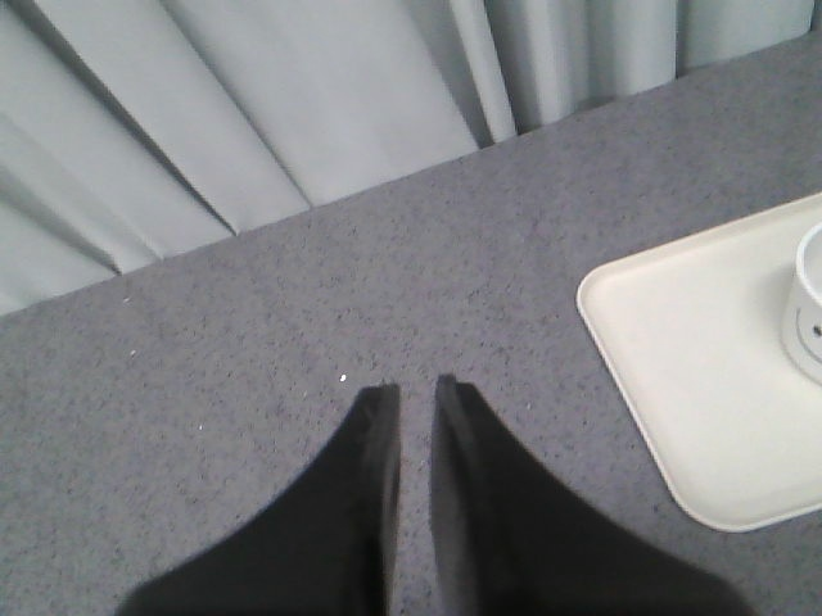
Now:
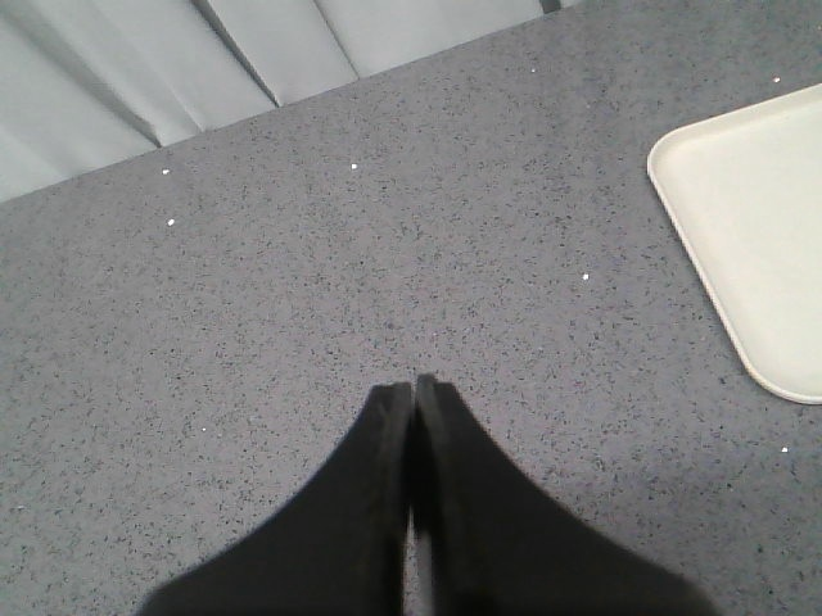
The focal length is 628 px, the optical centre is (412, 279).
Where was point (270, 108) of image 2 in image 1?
[227, 236]
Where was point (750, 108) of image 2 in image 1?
[662, 246]
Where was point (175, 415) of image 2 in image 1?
[138, 560]
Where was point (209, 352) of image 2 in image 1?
[172, 491]
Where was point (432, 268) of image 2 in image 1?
hidden
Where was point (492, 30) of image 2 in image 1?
[434, 163]
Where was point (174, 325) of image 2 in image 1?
[135, 463]
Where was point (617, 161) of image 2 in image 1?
[550, 292]
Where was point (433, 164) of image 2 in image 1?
[385, 294]
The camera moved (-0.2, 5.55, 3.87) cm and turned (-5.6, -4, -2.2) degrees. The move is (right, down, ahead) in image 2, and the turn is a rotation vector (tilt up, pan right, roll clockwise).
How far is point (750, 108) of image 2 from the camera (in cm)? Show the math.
In image 1: (662, 246)
Lens distortion: small
Corrected for the turn = (662, 246) rotated by (5.6, 4, 2.2) degrees = (719, 193)
Disparity in y = 193 - 108 = 85 px
Pixels from centre = 193 - 279 = -86 px
Depth = (focal length * move down - pixels from centre * move ahead) / disparity = (628 * 5.55 - (-86) * 3.87) / 85 = (3485.4 - (-332.82)) / 85 = 3818.22 / 85 = 44.9 cm
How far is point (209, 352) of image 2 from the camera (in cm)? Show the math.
In image 1: (172, 491)
Lens distortion: small
Corrected for the turn = (172, 491) rotated by (5.6, 4, 2.2) degrees = (220, 412)
Disparity in y = 412 - 352 = 60 px
Pixels from centre = 412 - 279 = 133 px
Depth = (focal length * move down - pixels from centre * move ahead) / disparity = (628 * 5.55 - 133 * 3.87) / 60 = (3485.4 - 514.71) / 60 = 2970.69 / 60 = 49.5 cm
